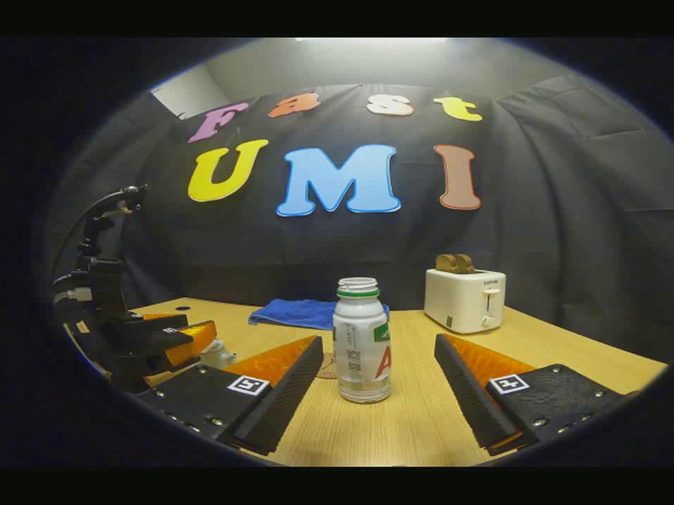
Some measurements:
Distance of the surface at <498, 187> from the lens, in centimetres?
57.8 centimetres
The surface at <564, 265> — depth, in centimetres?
50.3 centimetres
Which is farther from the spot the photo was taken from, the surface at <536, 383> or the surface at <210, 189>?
the surface at <210, 189>
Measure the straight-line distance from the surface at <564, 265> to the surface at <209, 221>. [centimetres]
124.1 centimetres
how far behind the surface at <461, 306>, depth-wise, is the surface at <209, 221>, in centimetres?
35.0 centimetres
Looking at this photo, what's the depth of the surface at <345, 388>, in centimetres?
19.9 centimetres
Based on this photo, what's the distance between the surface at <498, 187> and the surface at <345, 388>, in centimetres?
74.6 centimetres
